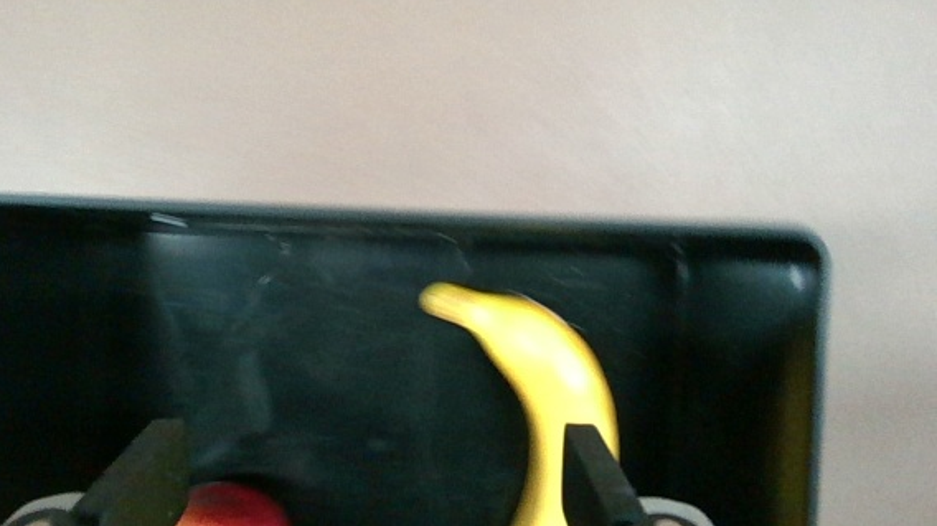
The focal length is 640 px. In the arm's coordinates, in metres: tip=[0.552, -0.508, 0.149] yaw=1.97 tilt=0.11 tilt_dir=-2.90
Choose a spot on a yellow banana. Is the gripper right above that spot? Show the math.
Yellow banana: pixel (546, 361)
Where the gripper would land: (389, 346)
Error right in the image ≈ 0.072 m
Error up in the image ≈ -0.003 m
Image right, in the arm's axes = (cos(yaw), sin(yaw)) = (cos(1.97), sin(1.97)) = (-0.389, 0.921)
Image up, in the arm's axes = (-sin(yaw), cos(yaw)) = (-0.921, -0.389)
Move = error right * image right + error up * image up = 0.072 * (-0.389, 0.921) + (-0.003) * (-0.921, -0.389) = (-0.025, 0.067) m
Target = tip + move = (0.552, -0.508) + (-0.025, 0.067) = (0.527, -0.441) m
Distance to move = sqrt((-0.025)^2 + 0.067^2) = 0.072 m
Lined up (within 0.02 m)? 0.072 >= 0.02, so no
